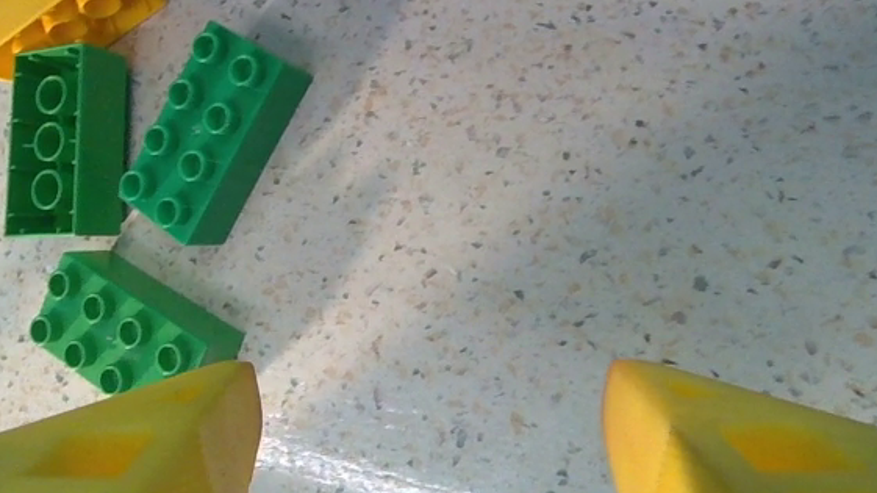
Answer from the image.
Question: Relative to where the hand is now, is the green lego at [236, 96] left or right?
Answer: left

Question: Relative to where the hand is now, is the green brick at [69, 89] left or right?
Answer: left

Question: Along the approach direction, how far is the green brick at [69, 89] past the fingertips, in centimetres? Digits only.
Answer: 13

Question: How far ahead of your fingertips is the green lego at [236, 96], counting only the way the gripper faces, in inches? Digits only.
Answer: 4

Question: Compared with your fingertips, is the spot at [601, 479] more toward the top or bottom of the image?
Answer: bottom

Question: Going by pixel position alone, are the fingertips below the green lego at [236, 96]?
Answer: yes

